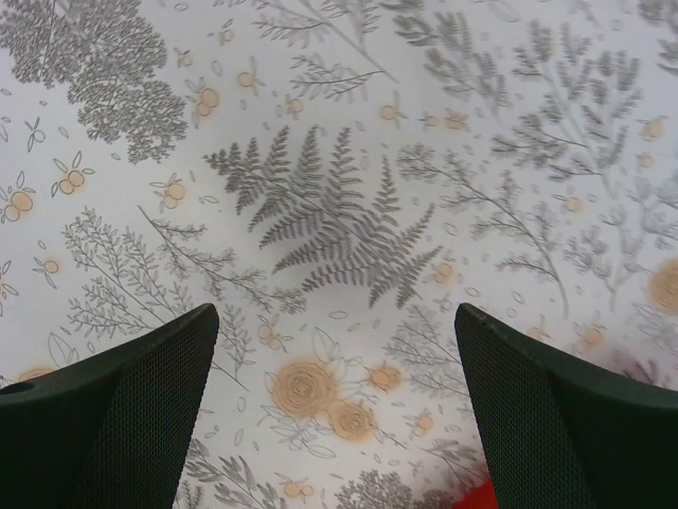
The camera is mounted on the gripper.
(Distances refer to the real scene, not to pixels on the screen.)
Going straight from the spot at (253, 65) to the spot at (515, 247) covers 20 cm.
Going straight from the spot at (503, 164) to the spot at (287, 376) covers 20 cm.
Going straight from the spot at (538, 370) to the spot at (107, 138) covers 26 cm.
